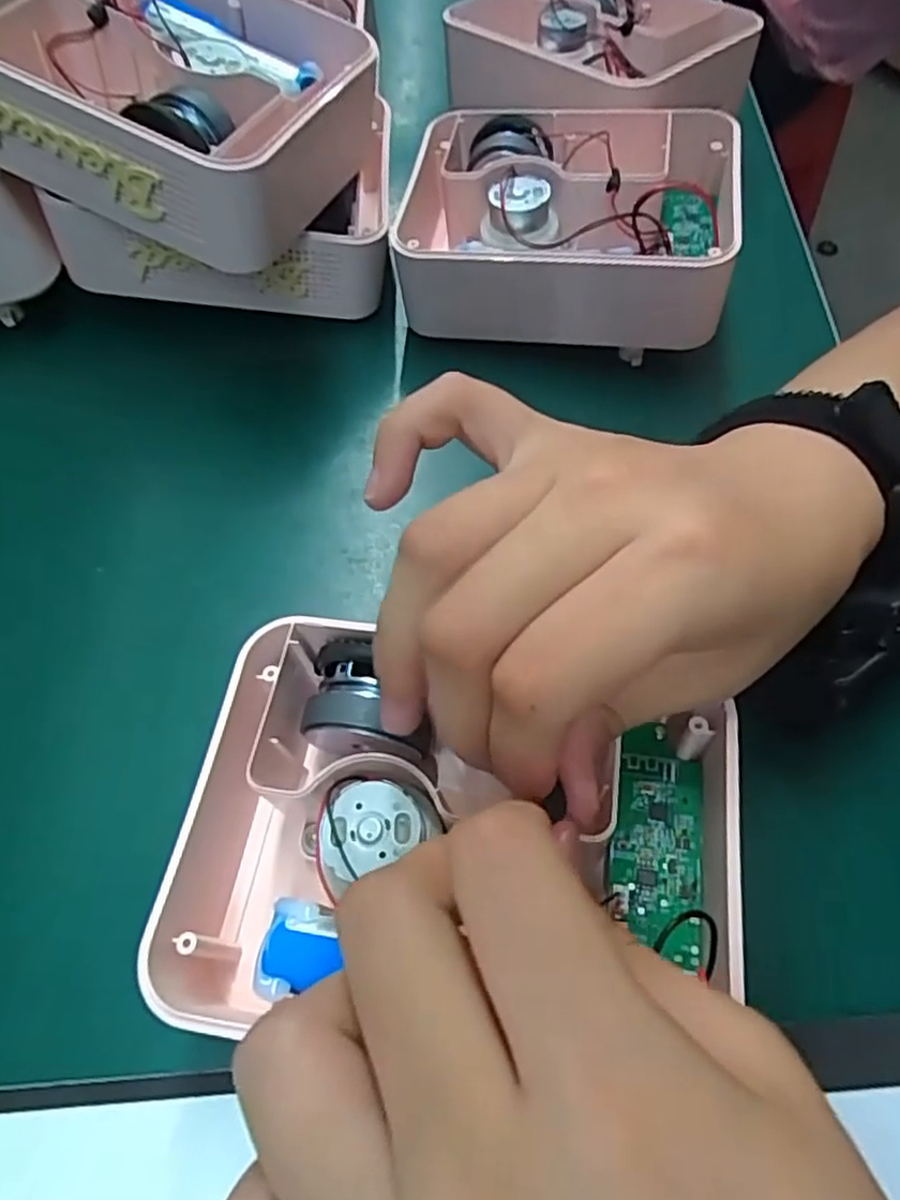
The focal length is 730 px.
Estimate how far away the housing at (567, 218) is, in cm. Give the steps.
Opposite edges: (389, 236), (743, 236)
Real span ~ 14.5 cm
Apparent span = 743 - 389 = 354 px
Depth = focal length * real span / apparent span = 730 * 14.5 / 354 = 29.9 cm
